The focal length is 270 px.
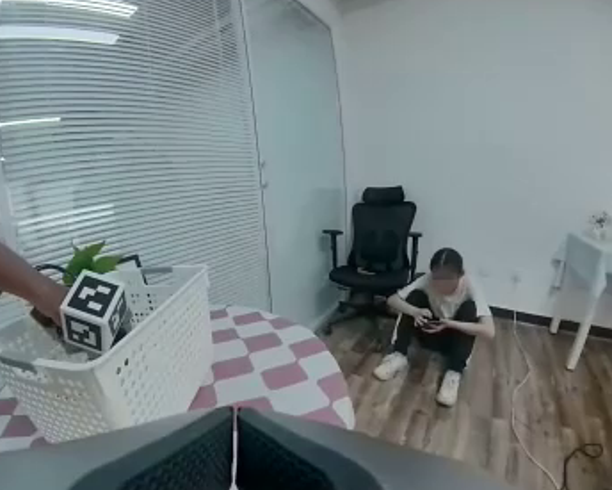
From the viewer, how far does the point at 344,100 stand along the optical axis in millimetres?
2179

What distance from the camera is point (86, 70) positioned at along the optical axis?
0.612 meters

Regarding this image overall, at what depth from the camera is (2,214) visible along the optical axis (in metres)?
0.434

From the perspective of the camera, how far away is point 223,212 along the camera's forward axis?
116.1 centimetres

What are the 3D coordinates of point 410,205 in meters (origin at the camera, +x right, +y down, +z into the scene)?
(0.828, -0.315, 2.160)

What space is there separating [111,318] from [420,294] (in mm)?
1668

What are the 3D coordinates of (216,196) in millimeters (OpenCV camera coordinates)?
(-382, -216, 1119)

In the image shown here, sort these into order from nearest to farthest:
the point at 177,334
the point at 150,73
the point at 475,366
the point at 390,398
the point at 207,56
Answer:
the point at 177,334, the point at 150,73, the point at 207,56, the point at 390,398, the point at 475,366

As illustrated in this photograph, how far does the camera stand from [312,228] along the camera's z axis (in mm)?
1843

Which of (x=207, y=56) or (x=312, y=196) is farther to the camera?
(x=312, y=196)

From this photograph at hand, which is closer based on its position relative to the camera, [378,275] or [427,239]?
[378,275]

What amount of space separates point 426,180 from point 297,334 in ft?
6.410

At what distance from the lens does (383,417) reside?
1167 millimetres

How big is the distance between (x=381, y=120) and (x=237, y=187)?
5.141ft

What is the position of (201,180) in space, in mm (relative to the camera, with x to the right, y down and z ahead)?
(-420, -275, 1049)

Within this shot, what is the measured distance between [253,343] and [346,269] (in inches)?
56.88

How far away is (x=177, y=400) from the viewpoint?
0.343 m

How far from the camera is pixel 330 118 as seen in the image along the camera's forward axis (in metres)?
2.000

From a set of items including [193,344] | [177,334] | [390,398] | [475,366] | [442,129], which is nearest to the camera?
[177,334]

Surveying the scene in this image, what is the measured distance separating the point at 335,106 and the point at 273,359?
2057 millimetres

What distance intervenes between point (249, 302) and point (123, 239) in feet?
2.406

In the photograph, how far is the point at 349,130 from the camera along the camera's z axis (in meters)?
2.263
